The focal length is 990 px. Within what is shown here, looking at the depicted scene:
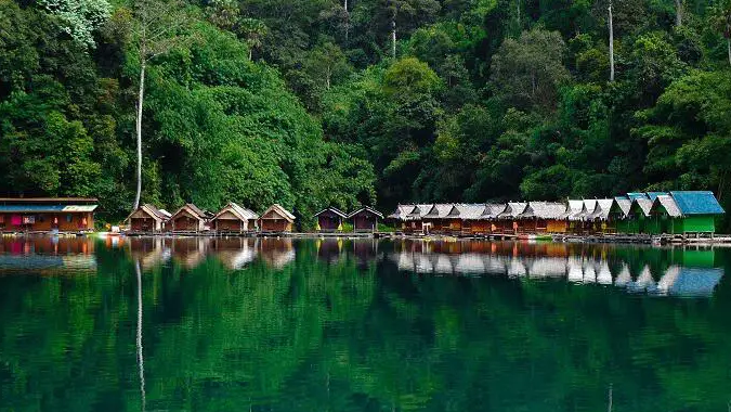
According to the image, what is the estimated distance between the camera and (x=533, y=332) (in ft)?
76.6

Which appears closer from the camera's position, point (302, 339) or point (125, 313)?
point (302, 339)

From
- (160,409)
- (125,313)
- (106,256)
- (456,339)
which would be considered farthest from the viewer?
(106,256)

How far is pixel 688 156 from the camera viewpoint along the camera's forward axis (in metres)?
68.7

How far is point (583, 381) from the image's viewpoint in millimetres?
17894

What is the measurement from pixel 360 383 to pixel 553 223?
62309 millimetres

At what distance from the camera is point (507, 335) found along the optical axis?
23.0 metres

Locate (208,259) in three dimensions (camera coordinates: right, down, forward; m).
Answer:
(-7.83, 2.68, 50.01)

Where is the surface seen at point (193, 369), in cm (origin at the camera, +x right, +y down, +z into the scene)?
(-329, 313, 1919)

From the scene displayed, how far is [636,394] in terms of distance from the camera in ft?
54.9

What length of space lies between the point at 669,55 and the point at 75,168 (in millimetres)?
47325

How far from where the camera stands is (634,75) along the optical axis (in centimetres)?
7581

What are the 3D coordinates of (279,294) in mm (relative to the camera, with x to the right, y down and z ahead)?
(-2757, 2854, 32238)

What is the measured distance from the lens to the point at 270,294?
32.3 meters

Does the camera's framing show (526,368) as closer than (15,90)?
Yes

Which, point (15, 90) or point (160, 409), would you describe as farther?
point (15, 90)

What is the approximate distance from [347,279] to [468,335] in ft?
50.3

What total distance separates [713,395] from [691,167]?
56680 mm

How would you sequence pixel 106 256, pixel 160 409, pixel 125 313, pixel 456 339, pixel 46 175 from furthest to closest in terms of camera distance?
1. pixel 46 175
2. pixel 106 256
3. pixel 125 313
4. pixel 456 339
5. pixel 160 409

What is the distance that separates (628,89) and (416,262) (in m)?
34.6

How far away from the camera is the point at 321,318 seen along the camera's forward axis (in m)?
26.3

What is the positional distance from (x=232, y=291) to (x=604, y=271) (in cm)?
1592

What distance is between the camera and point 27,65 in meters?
79.9
